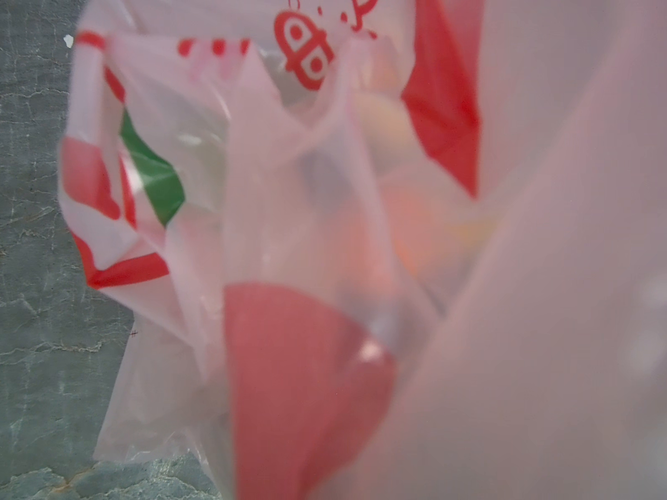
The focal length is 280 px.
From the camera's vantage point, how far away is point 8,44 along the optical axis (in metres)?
0.17

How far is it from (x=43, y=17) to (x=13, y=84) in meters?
0.06

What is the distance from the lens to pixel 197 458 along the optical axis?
0.518 feet

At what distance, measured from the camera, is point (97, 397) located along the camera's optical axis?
152mm

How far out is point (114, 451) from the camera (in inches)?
5.90

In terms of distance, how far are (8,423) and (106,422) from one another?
4.9cm

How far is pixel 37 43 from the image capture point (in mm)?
178

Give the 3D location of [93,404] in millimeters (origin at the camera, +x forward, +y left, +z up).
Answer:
(151, 138, -83)

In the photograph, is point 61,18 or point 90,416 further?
point 61,18

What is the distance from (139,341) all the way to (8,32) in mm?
230

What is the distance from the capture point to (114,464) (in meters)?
0.15

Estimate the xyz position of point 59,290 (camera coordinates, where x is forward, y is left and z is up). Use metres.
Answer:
(0.156, 0.166, -0.023)

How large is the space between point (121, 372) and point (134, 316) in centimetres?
3.0

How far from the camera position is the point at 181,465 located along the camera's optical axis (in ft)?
0.51

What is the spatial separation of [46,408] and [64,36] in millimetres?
237

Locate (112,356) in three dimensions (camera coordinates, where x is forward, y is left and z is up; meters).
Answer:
(0.157, 0.132, -0.059)

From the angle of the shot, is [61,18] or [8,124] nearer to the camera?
[8,124]

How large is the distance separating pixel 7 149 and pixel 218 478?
23.5cm

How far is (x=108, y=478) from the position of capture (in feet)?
0.48

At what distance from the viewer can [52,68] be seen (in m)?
0.18
